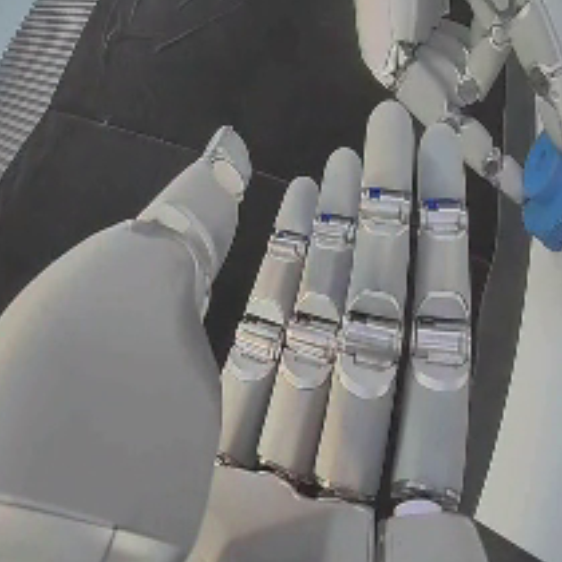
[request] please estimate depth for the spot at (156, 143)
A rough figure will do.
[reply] 86 centimeters
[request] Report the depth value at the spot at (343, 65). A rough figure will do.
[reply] 87 centimeters
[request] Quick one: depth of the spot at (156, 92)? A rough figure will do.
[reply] 90 centimeters
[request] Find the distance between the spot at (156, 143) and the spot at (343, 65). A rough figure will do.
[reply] 51 centimeters
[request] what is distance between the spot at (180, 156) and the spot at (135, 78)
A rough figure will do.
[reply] 30 centimeters
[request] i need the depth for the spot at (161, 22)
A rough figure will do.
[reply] 97 centimeters
